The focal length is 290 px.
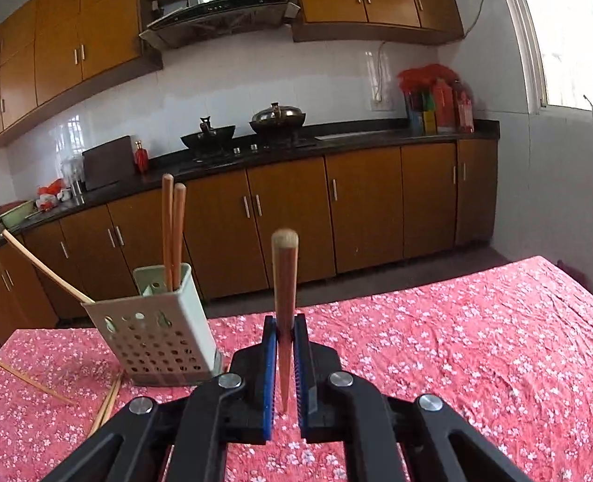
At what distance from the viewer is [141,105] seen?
5.091 feet

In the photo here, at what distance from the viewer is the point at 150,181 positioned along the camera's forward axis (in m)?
1.274

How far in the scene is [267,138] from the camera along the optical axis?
4.845ft

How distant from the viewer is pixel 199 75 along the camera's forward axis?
1.553 m

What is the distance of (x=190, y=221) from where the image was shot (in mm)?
1338

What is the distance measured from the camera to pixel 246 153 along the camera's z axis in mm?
1375

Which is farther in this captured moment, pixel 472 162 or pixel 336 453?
pixel 472 162

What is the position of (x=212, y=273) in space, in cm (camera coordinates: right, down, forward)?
(-44.2, 17.1, 146.6)

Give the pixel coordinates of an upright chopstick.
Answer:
(284, 275)

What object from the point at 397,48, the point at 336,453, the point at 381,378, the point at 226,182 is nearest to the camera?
the point at 336,453

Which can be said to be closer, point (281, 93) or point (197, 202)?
point (197, 202)

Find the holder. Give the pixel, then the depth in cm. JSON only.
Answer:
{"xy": [159, 331], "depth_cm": 26.8}

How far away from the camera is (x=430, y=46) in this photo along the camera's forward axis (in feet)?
5.374

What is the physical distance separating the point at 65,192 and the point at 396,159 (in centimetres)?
215.8

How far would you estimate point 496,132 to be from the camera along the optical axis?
1.368 meters

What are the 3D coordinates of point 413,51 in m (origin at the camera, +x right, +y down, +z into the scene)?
(0.869, -1.389, 1.651)

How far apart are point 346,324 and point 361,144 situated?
1.128 m

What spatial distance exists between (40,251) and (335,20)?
7.125ft

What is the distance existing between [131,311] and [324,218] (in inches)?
48.57
